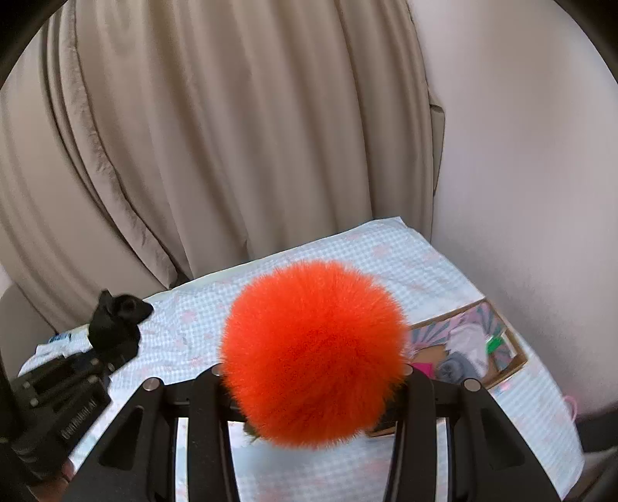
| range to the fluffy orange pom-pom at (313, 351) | 0.07 m |
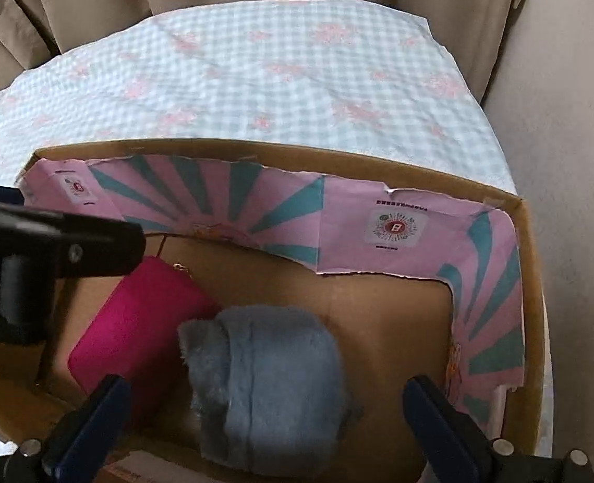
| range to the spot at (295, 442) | 0.11 m |
